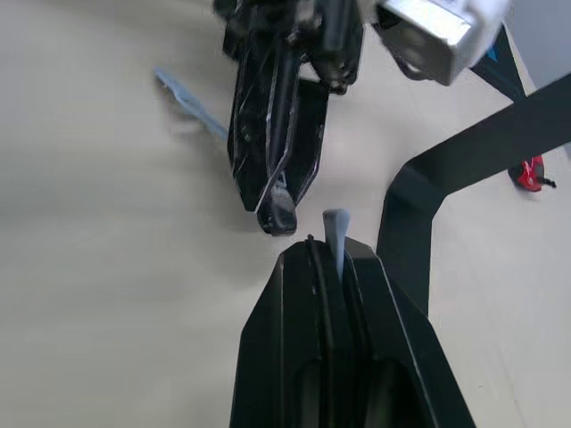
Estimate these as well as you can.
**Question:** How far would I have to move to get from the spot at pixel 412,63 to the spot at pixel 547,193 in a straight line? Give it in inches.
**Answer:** 16.7in

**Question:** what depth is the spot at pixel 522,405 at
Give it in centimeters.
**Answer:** 27.2cm

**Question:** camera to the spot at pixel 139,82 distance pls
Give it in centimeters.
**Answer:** 18.1cm

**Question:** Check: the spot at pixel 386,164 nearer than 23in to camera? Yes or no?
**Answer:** yes

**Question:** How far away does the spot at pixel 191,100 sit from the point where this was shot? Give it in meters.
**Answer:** 0.193m

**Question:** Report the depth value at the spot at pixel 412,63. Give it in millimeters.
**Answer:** 157mm

